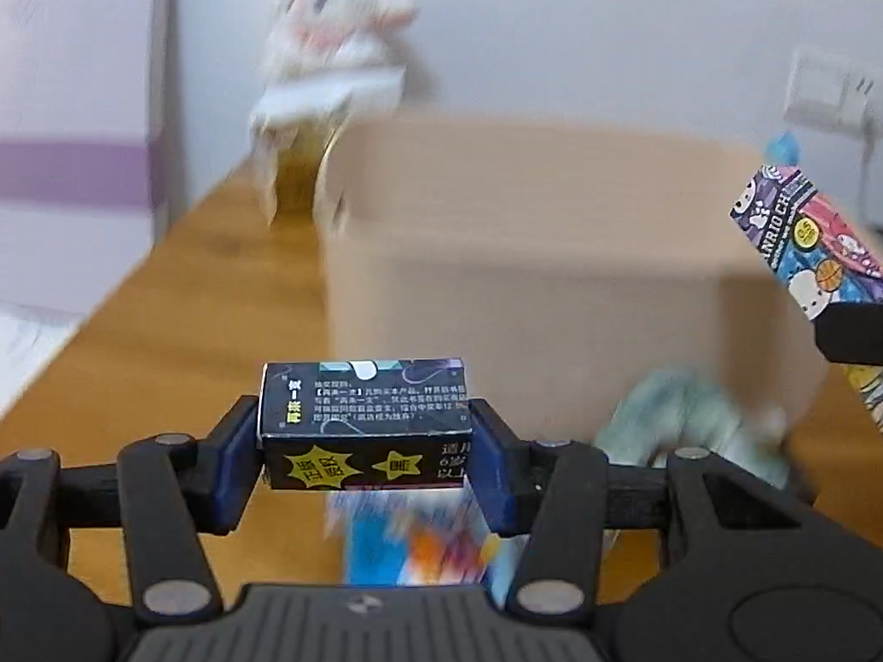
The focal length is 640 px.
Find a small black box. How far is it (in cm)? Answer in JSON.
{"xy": [338, 425], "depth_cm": 13.5}
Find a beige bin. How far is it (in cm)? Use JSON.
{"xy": [570, 259], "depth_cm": 23.2}
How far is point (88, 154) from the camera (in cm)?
72.7
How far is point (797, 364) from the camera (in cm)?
25.7
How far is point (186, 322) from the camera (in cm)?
40.2
